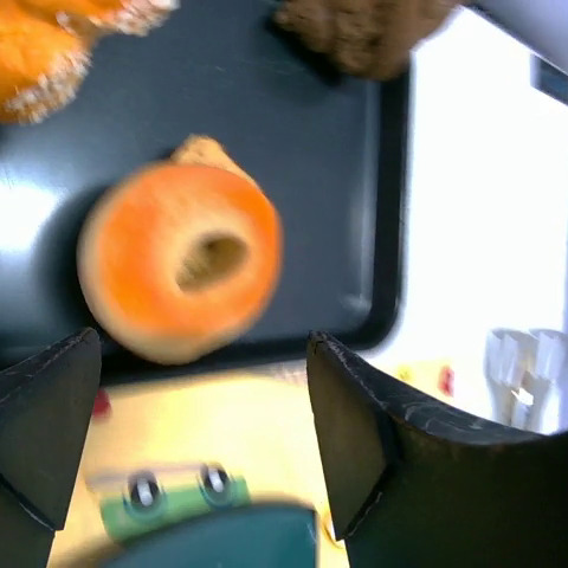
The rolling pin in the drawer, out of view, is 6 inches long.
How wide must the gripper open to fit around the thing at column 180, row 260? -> ~3.6 in
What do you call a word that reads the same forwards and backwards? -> A word that reads the same both ways is called a palindrome.
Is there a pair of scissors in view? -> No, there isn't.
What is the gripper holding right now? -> The gripper's jaws are open and it isn't holding anything.
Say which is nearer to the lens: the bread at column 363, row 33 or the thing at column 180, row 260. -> The thing at column 180, row 260
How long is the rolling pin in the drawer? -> The rolling pin is 6 inches long.
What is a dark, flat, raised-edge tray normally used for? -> Holding or carrying items
